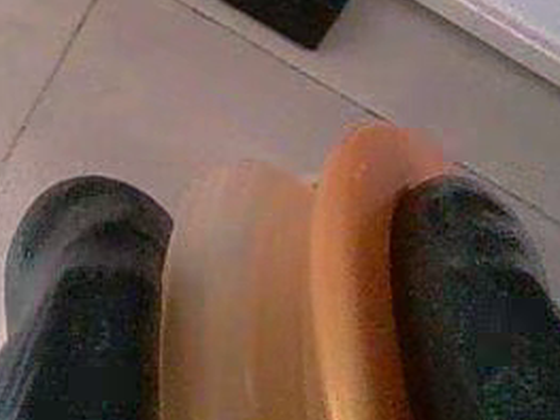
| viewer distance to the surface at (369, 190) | 8.9 cm. |
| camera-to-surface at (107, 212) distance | 9.1 cm. |
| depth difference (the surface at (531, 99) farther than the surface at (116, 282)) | 56.9 cm. |
